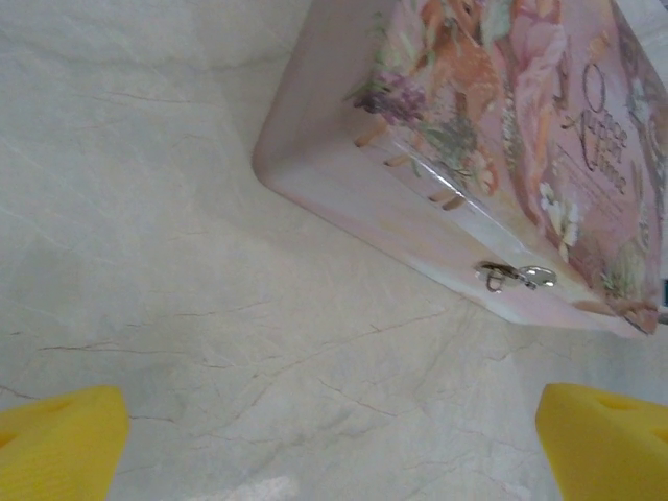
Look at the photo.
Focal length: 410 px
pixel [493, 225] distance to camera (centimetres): 15.5
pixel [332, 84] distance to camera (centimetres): 14.2
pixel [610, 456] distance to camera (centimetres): 7.1
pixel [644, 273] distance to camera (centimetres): 23.7
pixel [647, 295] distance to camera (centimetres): 23.6
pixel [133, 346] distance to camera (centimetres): 15.7
